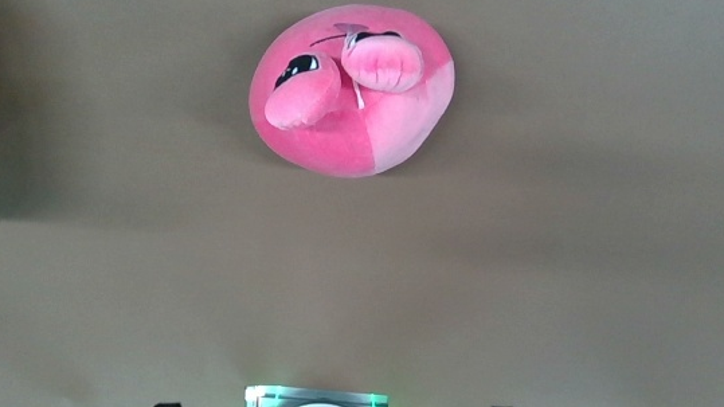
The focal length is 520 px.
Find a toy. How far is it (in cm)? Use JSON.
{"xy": [353, 85], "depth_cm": 37.4}
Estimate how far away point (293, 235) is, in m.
0.605
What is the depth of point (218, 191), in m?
0.580
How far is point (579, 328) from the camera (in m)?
0.667
